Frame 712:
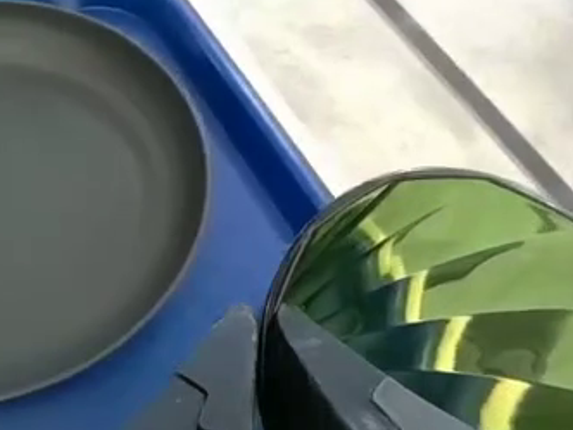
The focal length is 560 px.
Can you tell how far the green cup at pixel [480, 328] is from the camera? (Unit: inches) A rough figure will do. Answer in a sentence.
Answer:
From the viewpoint of this photo, the green cup at pixel [480, 328] is 6 inches away.
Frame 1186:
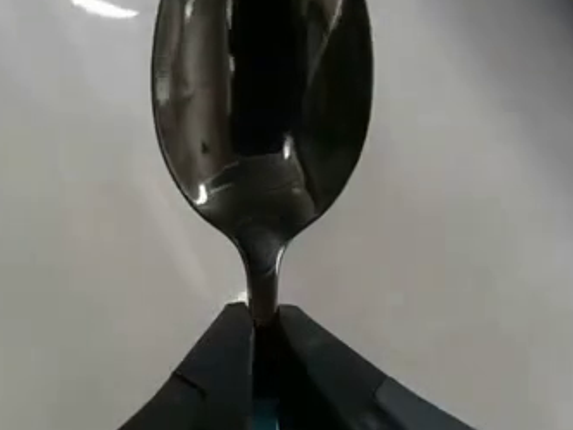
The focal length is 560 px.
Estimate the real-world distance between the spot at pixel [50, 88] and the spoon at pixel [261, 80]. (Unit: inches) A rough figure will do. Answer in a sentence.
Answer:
The spot at pixel [50, 88] and the spoon at pixel [261, 80] sit about 5 inches from each other.
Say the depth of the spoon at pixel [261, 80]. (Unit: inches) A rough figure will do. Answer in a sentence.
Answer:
From where the picture was taken, the spoon at pixel [261, 80] is about 4 inches away.
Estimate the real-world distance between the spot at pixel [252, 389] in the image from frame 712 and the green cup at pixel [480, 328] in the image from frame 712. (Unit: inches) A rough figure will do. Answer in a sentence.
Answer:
Measured in 3D, the distance from the spot at pixel [252, 389] in the image from frame 712 to the green cup at pixel [480, 328] in the image from frame 712 is 3 inches.
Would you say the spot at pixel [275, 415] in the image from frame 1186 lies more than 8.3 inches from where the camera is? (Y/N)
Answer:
N
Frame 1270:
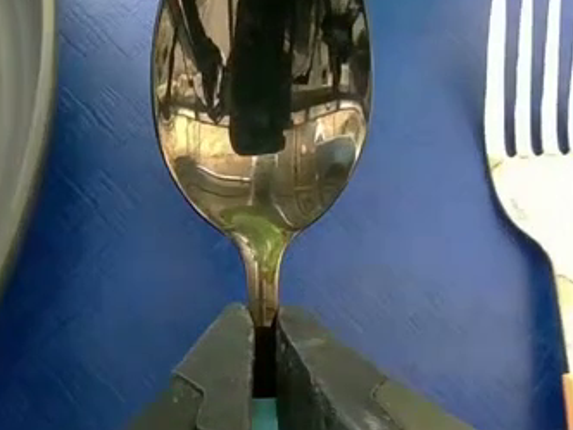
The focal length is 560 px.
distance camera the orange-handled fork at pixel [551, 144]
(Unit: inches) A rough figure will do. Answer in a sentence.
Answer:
The distance from the camera to the orange-handled fork at pixel [551, 144] is 6 inches.
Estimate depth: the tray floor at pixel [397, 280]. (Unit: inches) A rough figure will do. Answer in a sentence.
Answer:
The tray floor at pixel [397, 280] sits 6 inches from the camera.
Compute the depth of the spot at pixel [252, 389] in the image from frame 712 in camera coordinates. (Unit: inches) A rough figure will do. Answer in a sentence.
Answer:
The camera is separated from the spot at pixel [252, 389] in the image from frame 712 by 3 inches.
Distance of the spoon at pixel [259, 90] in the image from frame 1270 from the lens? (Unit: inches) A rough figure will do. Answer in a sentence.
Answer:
The spoon at pixel [259, 90] in the image from frame 1270 lies at roughly 4 inches from the camera.
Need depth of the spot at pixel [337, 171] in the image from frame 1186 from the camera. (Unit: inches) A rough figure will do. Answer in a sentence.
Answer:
The camera is separated from the spot at pixel [337, 171] in the image from frame 1186 by 4 inches.
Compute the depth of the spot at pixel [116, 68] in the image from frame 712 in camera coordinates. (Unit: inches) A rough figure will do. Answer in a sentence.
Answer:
The spot at pixel [116, 68] in the image from frame 712 sits 15 inches from the camera.
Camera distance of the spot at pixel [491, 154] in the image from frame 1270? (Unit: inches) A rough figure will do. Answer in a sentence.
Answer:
Judging by eye, the spot at pixel [491, 154] in the image from frame 1270 is 6 inches from the camera.
